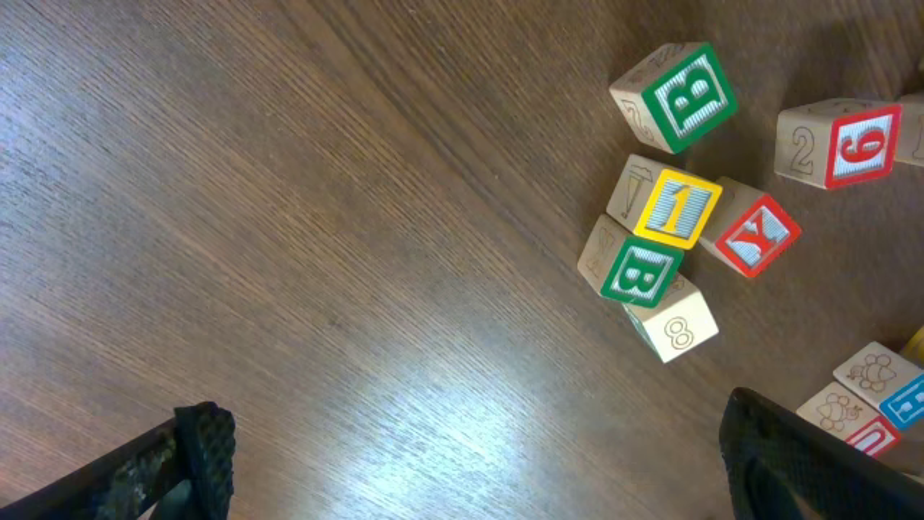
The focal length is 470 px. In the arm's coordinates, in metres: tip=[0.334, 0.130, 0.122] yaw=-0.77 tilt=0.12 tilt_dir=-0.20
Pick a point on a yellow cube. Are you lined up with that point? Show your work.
Yellow cube: at (677, 205)
Going straight down, the gripper lands at: (430, 225)
Error right in the picture ≈ 0.101 m
Error up in the picture ≈ 0.015 m
Picture right, in the arm's axes = (cos(yaw), sin(yaw)) = (cos(-0.77), sin(-0.77)) = (0.718, -0.696)
Picture up, in the arm's axes = (-sin(yaw), cos(yaw)) = (0.696, 0.718)
Move = error right × picture right + error up × picture up = 0.101 × (0.718, -0.696) + 0.015 × (0.696, 0.718) = (0.083, -0.060) m
Target = tip + move = (0.334, 0.130) + (0.083, -0.060) = (0.417, 0.070) m
Distance to move = √(0.083² + (-0.060)²) = 0.102 m
Lined up (within 0.02 m)? 0.102 ≥ 0.02, so no
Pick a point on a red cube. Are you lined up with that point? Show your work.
Red cube: at (758, 234)
Going straight down, the gripper lands at: (430, 225)
Error right in the picture ≈ 0.141 m
Error up in the picture ≈ 0.002 m
Picture right, in the arm's axes = (cos(yaw), sin(yaw)) = (cos(-0.77), sin(-0.77)) = (0.718, -0.696)
Picture up, in the arm's axes = (-sin(yaw), cos(yaw)) = (0.696, 0.718)
Move = error right × picture right + error up × picture up = 0.141 × (0.718, -0.696) + 0.002 × (0.696, 0.718) = (0.103, -0.097) m
Target = tip + move = (0.334, 0.130) + (0.103, -0.097) = (0.437, 0.033) m
Distance to move = √(0.103² + (-0.097)²) = 0.141 m
Lined up (within 0.02 m)? 0.141 ≥ 0.02, so no
